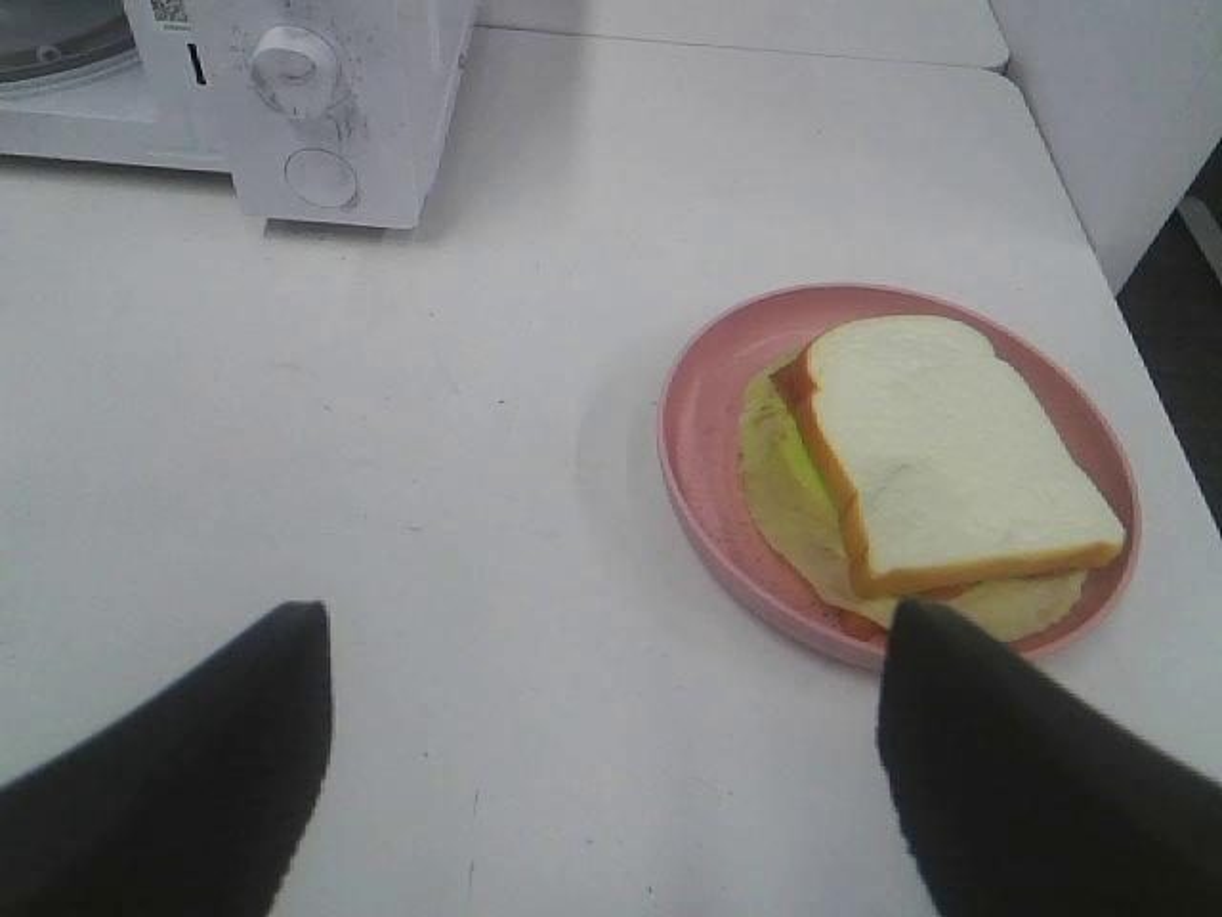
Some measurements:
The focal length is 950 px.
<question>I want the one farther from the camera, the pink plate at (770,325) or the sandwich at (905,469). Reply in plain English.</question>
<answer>Measured from the camera, the farther of the pink plate at (770,325) and the sandwich at (905,469) is the pink plate.</answer>
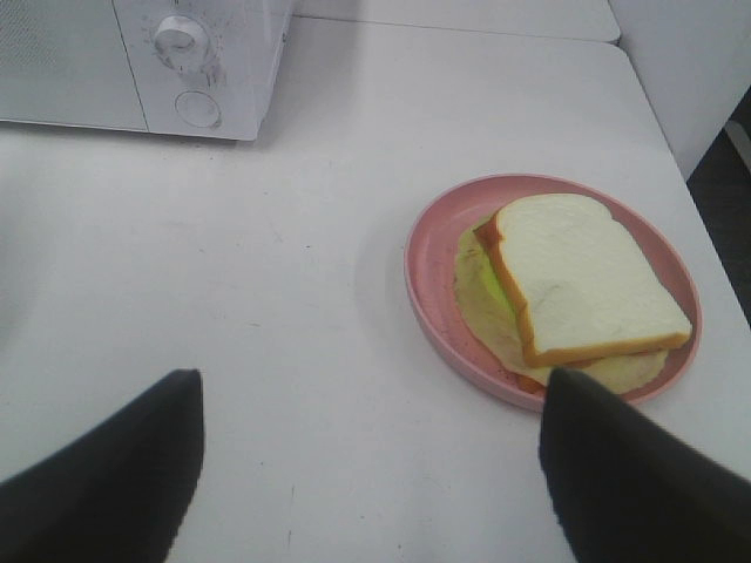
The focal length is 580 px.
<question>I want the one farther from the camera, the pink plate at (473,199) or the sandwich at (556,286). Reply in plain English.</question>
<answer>Measured from the camera, the farther of the pink plate at (473,199) and the sandwich at (556,286) is the pink plate.</answer>
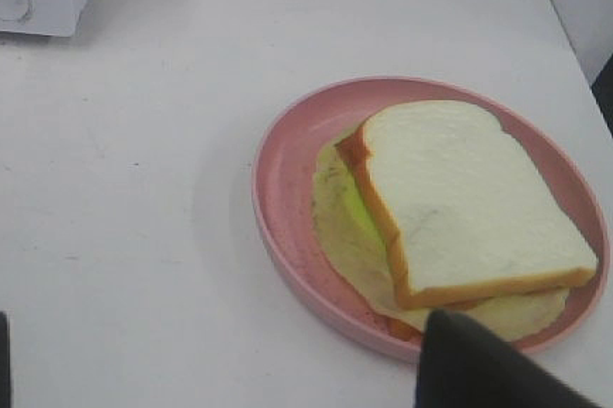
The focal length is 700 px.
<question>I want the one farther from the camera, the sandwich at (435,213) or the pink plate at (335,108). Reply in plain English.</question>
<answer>Measured from the camera, the farther of the sandwich at (435,213) and the pink plate at (335,108) is the pink plate.</answer>
